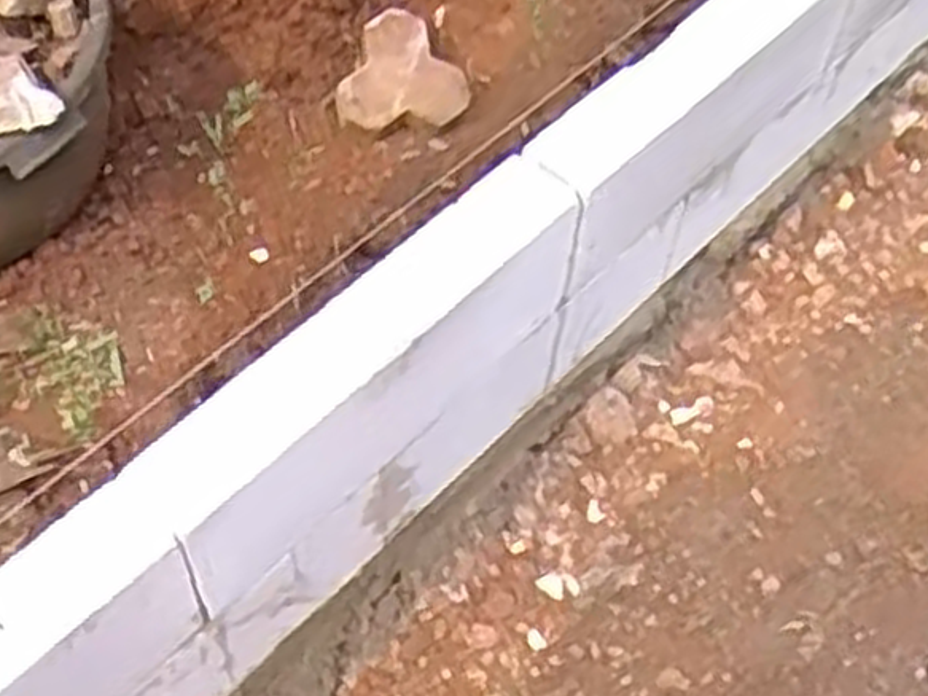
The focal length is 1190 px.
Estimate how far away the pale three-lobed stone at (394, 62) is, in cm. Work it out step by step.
Edge pixels: (334, 94), (471, 93)
Physical size ≈ 21.2 cm
Size in pixels = √((471 - 334)² + (94 - 93)²) = 137 px
Depth = focal length × physical size / size in pixels = 1190 × 21.2 / 137 = 184.1 cm
